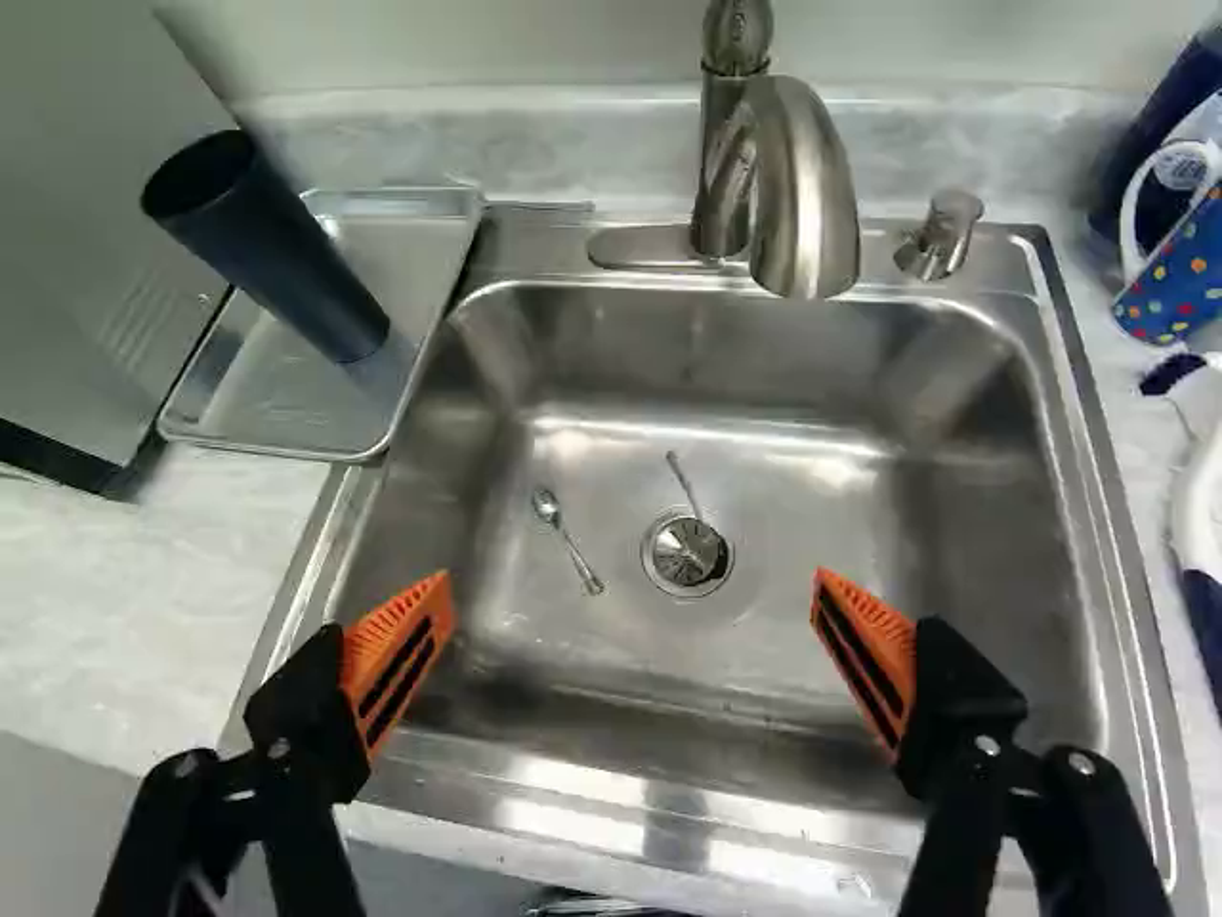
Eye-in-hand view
[request] Would the claim 'the tall dark blue cup sits to the left of the faucet from the camera's view' be accurate? Answer in JSON.
[reply] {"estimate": "yes"}
[request] To make the faucet bump the tall dark blue cup by a sideways shove, should the shove go leftward or rightward, as the camera sees it? Answer in JSON.
[reply] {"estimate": "leftward"}
[request] In a depth visualization where nearer surfaces are drawn brighter, which would appear brighter, the tall dark blue cup or the faucet? Answer in JSON.
[reply] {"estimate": "the faucet"}
